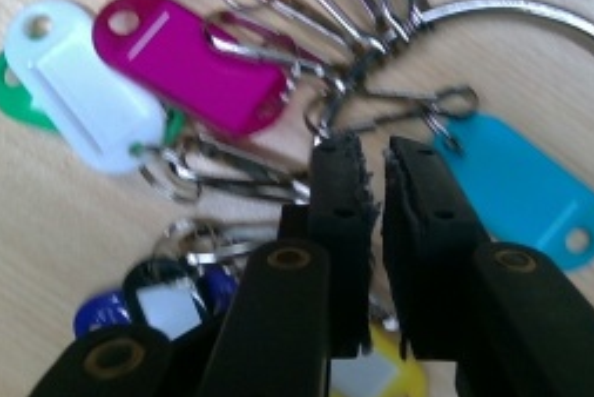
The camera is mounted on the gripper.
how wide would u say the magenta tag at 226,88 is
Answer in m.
0.016m.
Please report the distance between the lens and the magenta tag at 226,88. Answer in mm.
116mm.
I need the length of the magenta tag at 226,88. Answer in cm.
4.9cm.
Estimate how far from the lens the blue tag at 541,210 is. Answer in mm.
119mm.
